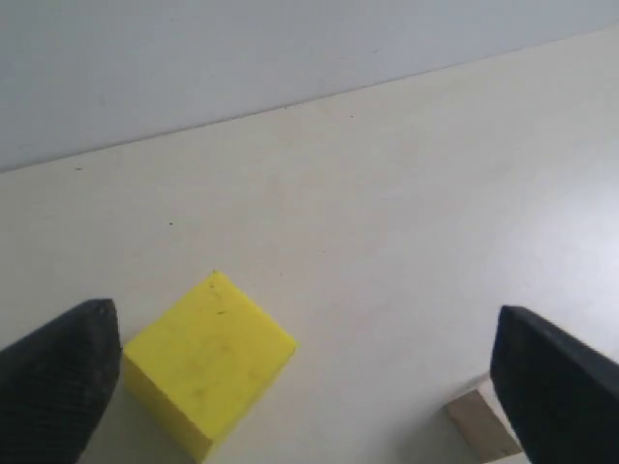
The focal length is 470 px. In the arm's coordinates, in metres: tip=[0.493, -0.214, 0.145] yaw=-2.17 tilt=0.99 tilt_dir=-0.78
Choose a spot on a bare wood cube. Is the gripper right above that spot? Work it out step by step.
Bare wood cube: pixel (479, 425)
Spot straight below the gripper: (225, 448)
Error right in the image ≈ 0.145 m
Error up in the image ≈ 0.015 m
Image right, in the arm's axes = (cos(yaw), sin(yaw)) = (cos(-2.17), sin(-2.17)) = (-0.564, -0.826)
Image up, in the arm's axes = (-sin(yaw), cos(yaw)) = (0.826, -0.564)
Move = error right × image right + error up × image up = 0.145 × (-0.564, -0.826) + 0.015 × (0.826, -0.564) = (-0.069, -0.128) m
New position = tip + move = (0.493, -0.214) + (-0.069, -0.128) = (0.424, -0.342) m
Distance to move = √((-0.069)² + (-0.128)²) = 0.145 m
Lined up (within 0.02 m)? 0.145 ≥ 0.02, so no
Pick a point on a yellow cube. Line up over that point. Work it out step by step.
Yellow cube: pixel (209, 363)
Spot straight below the gripper: (225, 448)
Error right in the image ≈ -0.017 m
Error up in the image ≈ 0.025 m
Image right, in the arm's axes = (cos(yaw), sin(yaw)) = (cos(-2.17), sin(-2.17)) = (-0.564, -0.826)
Image up, in the arm's axes = (-sin(yaw), cos(yaw)) = (0.826, -0.564)
Move = error right × image right + error up × image up = -0.017 × (-0.564, -0.826) + 0.025 × (0.826, -0.564) = (0.030, 0.000) m
New position = tip + move = (0.493, -0.214) + (0.030, 0.000) = (0.523, -0.214) m
Distance to move = √(0.030² + 0.000²) = 0.030 m
Lined up before the move (within 0.02 m)? 0.030 ≥ 0.02, so no
